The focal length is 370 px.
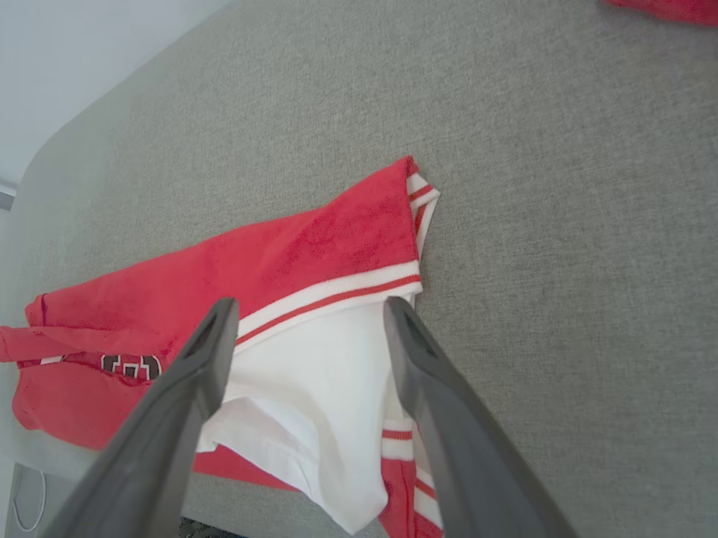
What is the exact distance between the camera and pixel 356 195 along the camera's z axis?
0.182m

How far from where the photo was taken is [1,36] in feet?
1.656

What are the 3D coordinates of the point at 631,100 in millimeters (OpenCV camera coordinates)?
(114, -71, 162)

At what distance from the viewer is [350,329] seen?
18.0 centimetres

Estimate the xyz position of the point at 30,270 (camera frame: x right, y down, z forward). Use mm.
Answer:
(-399, 2, 403)

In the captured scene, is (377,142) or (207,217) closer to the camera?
(377,142)

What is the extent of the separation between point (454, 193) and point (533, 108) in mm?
51

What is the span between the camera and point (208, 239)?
0.835 feet

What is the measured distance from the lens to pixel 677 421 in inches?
5.43

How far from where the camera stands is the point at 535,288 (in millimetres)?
165

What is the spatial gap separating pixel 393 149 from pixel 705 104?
0.420 ft

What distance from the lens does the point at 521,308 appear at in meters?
0.167

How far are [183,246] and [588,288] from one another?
248mm

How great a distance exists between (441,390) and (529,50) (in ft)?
0.599

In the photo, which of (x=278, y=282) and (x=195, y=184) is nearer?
(x=278, y=282)

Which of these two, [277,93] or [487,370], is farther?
[277,93]

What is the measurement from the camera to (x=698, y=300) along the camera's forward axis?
0.141 m
